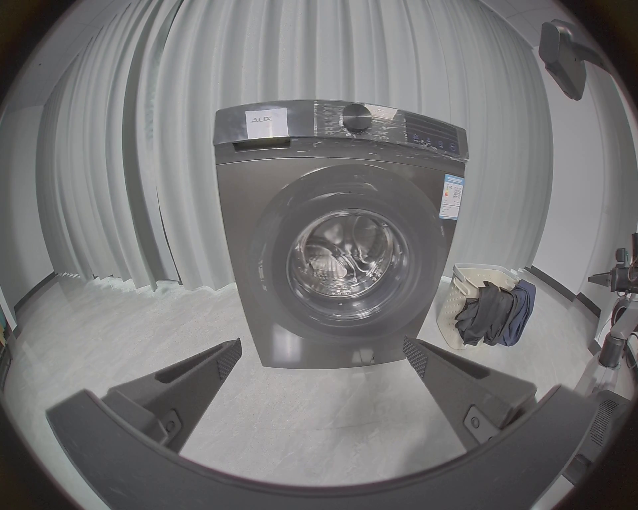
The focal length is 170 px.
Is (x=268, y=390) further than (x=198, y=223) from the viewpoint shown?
No

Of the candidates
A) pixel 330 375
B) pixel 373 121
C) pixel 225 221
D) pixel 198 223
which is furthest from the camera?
pixel 198 223

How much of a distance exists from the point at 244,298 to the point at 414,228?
1.519ft

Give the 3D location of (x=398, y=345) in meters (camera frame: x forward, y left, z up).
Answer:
(0.559, -0.294, -0.337)

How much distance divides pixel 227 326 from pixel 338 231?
2.584 ft

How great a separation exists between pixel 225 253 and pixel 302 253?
0.840 meters

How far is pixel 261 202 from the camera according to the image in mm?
347

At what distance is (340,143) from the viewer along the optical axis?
29.7 centimetres

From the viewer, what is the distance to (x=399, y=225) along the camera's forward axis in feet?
1.143

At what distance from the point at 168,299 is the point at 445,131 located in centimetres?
157.4

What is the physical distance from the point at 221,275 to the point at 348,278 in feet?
3.087

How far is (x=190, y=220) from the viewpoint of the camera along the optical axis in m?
0.876

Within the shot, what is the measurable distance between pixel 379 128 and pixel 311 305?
17.80 inches

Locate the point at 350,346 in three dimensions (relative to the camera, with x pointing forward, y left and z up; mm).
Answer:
(541, -107, -314)

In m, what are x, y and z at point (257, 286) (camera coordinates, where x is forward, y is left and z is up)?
(0.397, 0.145, -0.076)

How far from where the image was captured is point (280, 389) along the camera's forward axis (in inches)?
20.69

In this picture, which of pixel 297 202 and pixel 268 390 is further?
pixel 268 390

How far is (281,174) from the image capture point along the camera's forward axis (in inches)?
12.73

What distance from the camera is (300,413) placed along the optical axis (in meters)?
0.447

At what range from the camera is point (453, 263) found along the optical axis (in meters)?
1.118

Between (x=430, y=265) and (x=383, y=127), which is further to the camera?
(x=430, y=265)

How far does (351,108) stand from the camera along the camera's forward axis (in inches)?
10.40

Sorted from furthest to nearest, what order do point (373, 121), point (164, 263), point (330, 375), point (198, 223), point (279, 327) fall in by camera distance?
point (164, 263) > point (198, 223) > point (330, 375) > point (279, 327) > point (373, 121)
